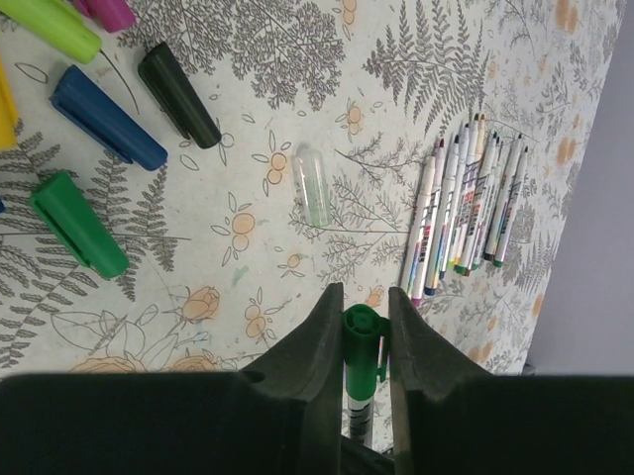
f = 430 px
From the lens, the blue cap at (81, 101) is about 14cm away.
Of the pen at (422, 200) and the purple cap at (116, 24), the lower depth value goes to the purple cap.
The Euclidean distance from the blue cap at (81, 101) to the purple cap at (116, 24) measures 3cm.
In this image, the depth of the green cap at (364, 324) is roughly 13cm.
